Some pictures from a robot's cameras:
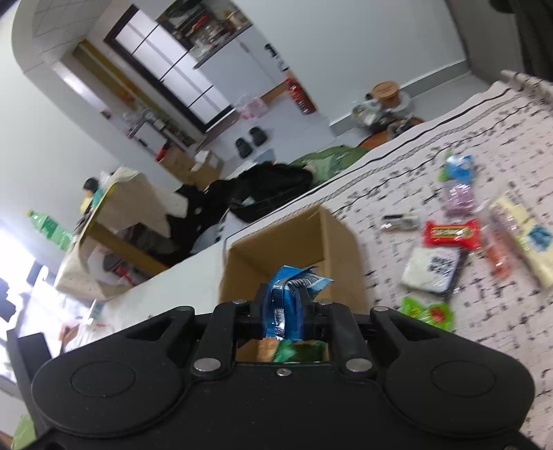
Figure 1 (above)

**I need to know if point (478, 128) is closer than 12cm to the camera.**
No.

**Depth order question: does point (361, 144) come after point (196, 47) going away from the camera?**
No.

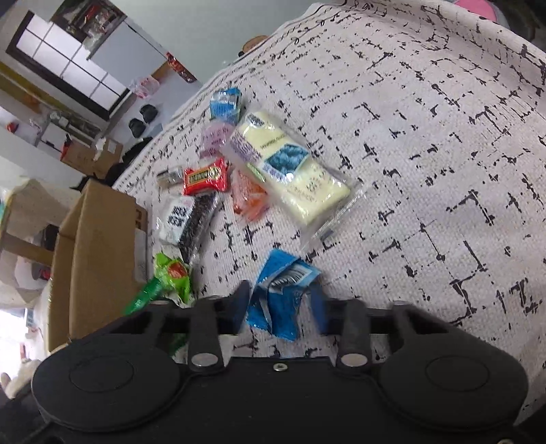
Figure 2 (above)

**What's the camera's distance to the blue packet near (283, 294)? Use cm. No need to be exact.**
15

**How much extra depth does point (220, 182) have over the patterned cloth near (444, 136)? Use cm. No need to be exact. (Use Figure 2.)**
9

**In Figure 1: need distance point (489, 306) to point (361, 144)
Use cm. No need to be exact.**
109

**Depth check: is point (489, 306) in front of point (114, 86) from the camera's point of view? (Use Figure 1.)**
Yes.

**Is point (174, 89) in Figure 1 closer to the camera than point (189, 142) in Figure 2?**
No.

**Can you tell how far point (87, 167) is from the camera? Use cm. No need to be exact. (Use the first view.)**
129

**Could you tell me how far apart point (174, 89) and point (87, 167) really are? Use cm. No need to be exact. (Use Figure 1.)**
178

